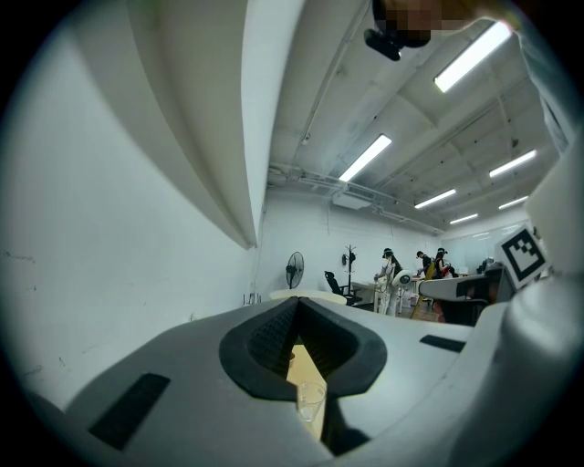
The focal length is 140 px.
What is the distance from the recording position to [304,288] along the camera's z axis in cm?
314.6

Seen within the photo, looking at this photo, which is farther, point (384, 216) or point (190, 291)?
point (384, 216)

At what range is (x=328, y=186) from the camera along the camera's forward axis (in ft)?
10.790

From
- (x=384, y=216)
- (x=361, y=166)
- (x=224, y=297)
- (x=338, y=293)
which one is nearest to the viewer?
(x=224, y=297)

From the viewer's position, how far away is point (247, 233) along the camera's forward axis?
63.27 inches

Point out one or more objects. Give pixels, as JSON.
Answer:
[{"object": "cup", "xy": [310, 402]}]

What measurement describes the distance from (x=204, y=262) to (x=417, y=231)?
7.032 meters

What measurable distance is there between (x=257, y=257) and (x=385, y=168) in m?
3.582

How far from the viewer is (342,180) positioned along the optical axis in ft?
8.334

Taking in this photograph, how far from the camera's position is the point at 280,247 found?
3239 mm

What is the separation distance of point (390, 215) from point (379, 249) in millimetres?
1142

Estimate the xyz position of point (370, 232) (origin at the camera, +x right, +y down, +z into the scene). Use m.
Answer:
(2.404, -0.014, 3.978)

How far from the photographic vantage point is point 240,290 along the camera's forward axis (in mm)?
1836

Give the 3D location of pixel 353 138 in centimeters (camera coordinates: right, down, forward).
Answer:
(98.1, -153.5, 187.2)

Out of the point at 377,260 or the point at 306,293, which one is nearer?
the point at 306,293

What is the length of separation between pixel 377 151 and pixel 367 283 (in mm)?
3048

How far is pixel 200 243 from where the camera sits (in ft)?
1.598

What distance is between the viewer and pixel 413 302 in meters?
2.966
